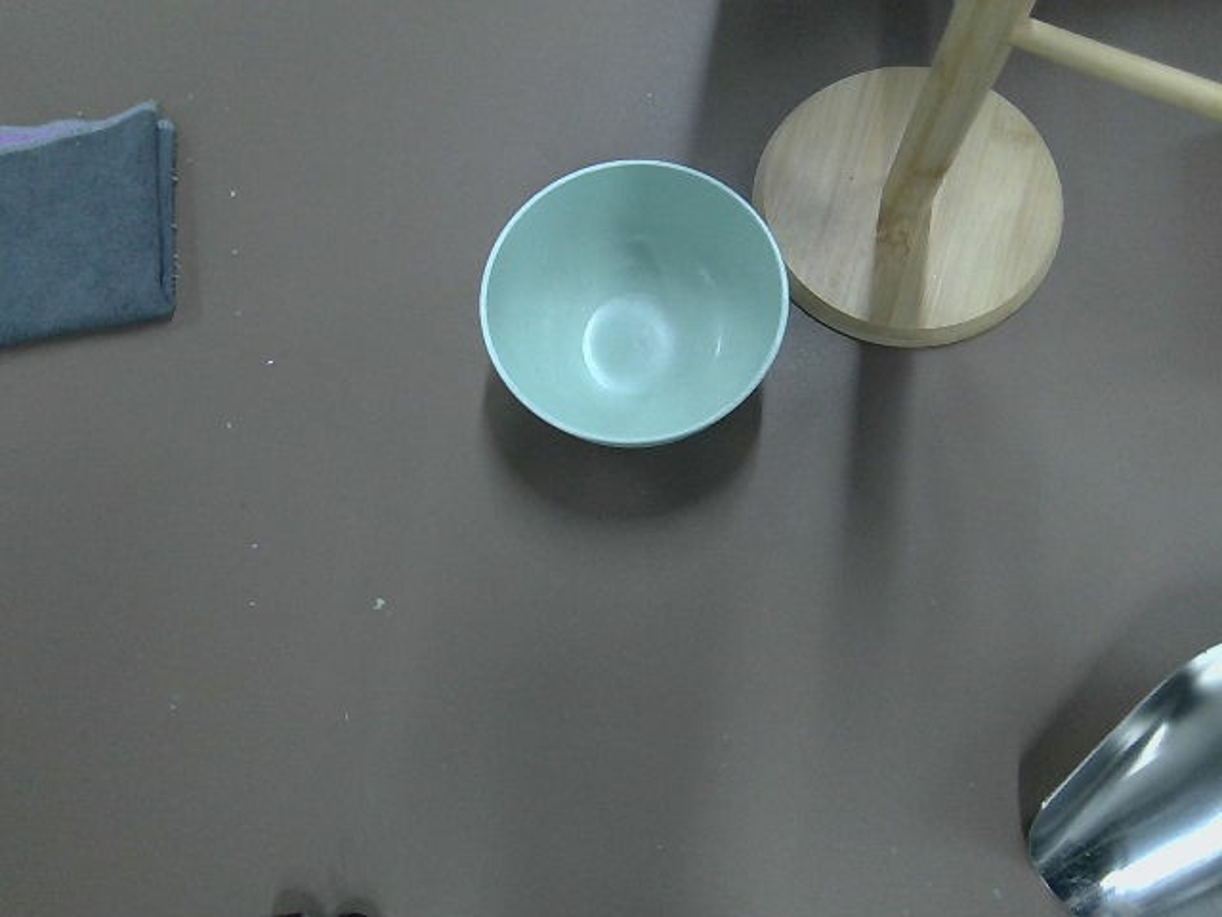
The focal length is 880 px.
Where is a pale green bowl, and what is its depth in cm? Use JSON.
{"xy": [634, 295], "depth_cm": 42.8}
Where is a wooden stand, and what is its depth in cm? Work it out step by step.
Location: (909, 190)
Opposite edges: (891, 69), (1056, 245)
Size in the image = √((1056 - 891)² + (245 - 69)²) = 241 px
Real size ≈ 12.2 cm
Distance = focal length · real size / size in the image = 880 · 12.2 / 241 = 44.5 cm
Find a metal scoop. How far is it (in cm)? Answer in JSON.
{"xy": [1127, 839], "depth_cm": 35.0}
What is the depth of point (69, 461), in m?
0.439
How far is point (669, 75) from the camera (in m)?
0.472
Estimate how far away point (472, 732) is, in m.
0.394
